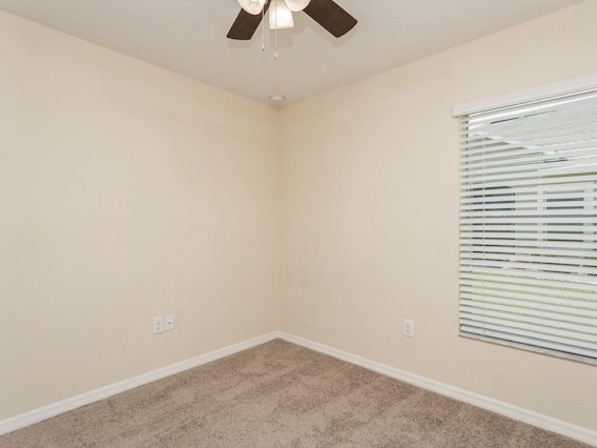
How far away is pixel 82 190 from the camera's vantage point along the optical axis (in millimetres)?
2328

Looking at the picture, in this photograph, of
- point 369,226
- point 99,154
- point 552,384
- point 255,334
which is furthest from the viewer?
point 255,334

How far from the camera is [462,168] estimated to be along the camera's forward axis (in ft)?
7.62

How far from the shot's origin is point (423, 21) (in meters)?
2.06

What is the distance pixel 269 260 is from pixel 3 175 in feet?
7.11

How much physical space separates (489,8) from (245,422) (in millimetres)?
2786

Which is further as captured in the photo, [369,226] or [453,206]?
[369,226]

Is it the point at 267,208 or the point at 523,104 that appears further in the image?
the point at 267,208

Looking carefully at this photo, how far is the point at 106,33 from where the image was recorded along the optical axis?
7.33ft

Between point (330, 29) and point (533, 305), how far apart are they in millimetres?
1954

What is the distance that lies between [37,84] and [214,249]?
5.44ft

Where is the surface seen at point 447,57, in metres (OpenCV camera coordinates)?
(1.03, -1.16, 2.39)

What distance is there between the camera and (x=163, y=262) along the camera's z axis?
2.74 metres

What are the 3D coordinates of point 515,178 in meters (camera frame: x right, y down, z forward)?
(1.34, -0.28, 2.12)

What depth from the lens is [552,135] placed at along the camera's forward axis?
6.53 feet

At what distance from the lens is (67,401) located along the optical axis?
2.25 m

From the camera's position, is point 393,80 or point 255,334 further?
point 255,334

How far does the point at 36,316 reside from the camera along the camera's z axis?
2146mm

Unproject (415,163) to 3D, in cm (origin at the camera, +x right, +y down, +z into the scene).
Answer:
(87, -45, 255)

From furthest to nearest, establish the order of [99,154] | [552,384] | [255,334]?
[255,334], [99,154], [552,384]

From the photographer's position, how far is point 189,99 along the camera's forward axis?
290 centimetres

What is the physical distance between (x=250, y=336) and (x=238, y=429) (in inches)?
52.4

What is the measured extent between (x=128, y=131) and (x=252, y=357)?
6.86 feet
